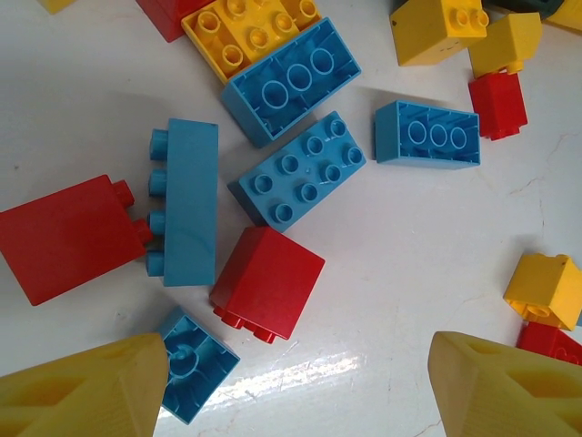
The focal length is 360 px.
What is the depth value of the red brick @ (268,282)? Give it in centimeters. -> 14.9 cm.
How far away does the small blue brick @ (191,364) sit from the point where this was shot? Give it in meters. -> 0.149 m.
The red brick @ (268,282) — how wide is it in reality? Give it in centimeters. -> 4.2 cm.
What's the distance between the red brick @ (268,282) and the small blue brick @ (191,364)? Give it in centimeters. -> 4.7 cm.
